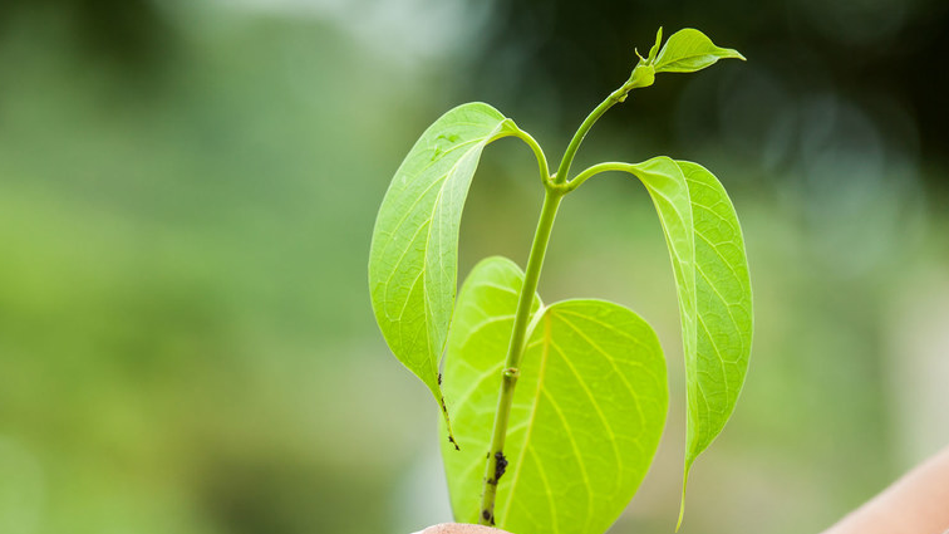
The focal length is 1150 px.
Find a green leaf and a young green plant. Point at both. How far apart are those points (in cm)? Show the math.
Green leaf: at (703, 294), depth: about 25.5 cm
Young green plant: at (560, 357), depth: about 31.4 cm
Gap across the image: about 3.2 cm
Depth gap = 31.4 - 25.5 = 5.9 cm
Total distance = sqrt(gap across the image^2 + depth gap^2) = sqrt(3.2^2 + 5.9^2) = 6.7 cm
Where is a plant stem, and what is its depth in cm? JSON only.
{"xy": [529, 297], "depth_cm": 28.4}
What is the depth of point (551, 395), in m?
0.32
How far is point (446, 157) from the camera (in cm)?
26.2
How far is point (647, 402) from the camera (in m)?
0.31
